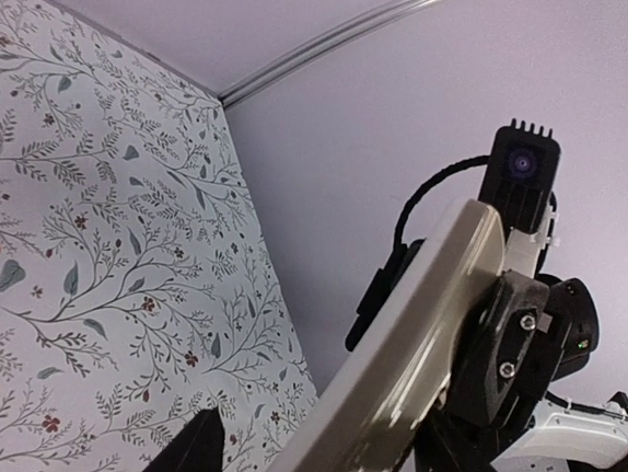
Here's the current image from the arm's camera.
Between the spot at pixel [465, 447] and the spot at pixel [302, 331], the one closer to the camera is the spot at pixel [465, 447].
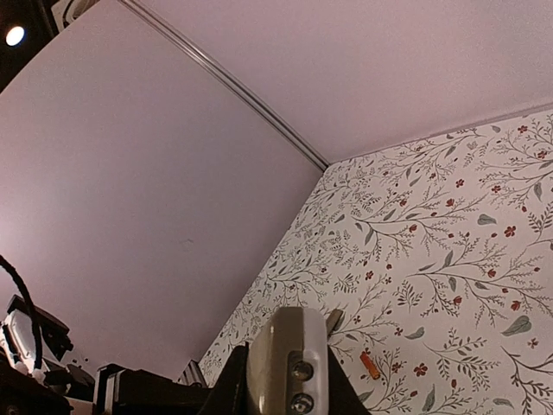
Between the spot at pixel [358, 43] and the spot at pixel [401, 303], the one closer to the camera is the spot at pixel [401, 303].
